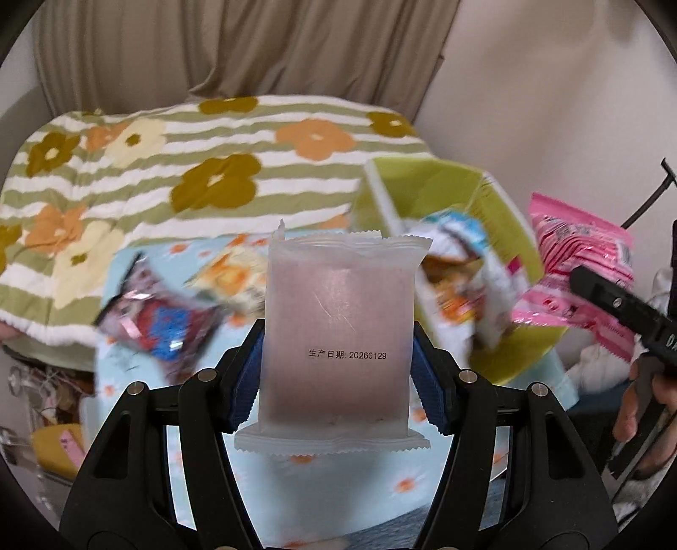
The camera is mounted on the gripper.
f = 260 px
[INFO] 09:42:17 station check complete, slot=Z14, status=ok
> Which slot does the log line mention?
Z14
> Tell me how far into the scene point (451,438) sits, measured from the camera. Tell me briefly.
Its depth is about 25.9 cm.
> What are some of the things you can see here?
wrapped packets, a green bin, a bed, a curtain, gripper jaws
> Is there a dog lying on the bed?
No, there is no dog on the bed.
> Tell me whether the box at pixel (504,220) is closer to the camera than the frosted pack at pixel (339,339).
Nope
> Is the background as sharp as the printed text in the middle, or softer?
softer and a bit blurry
